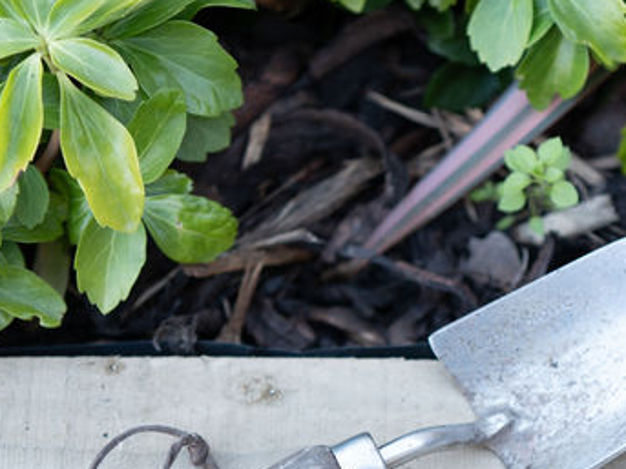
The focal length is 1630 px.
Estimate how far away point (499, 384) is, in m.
0.576
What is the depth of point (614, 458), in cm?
56.4
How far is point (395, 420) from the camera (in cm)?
57.5
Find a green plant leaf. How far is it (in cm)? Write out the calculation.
Position in the image: (99, 157)
Edges: (61, 73), (132, 229)
Apparent span = √((132 - 61)² + (229 - 73)²) = 171 px
Physical span ≈ 5.4 cm
Depth = focal length × physical span / apparent span = 1630 × 5.4 / 171 = 51.5 cm
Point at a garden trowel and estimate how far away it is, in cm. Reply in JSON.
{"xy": [521, 402], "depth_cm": 57.4}
